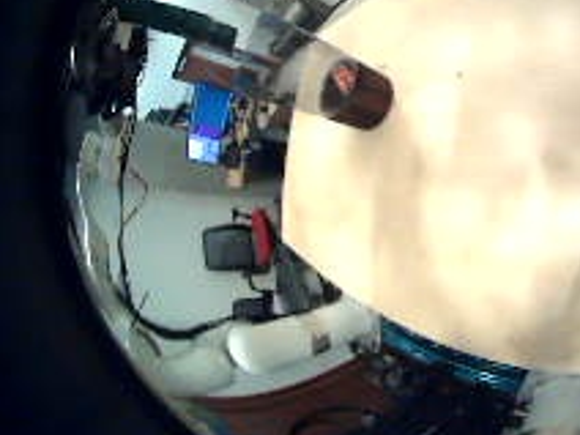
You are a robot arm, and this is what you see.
### What's the camera's distance to point (384, 294)?
around 36.5 cm

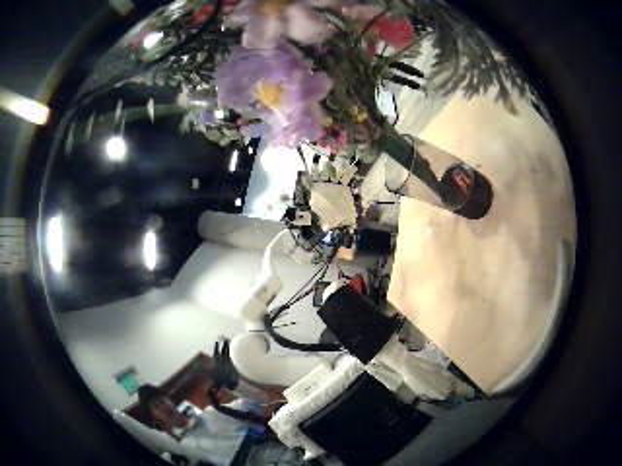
### What's the camera's distance to point (222, 239)?
around 256.9 cm

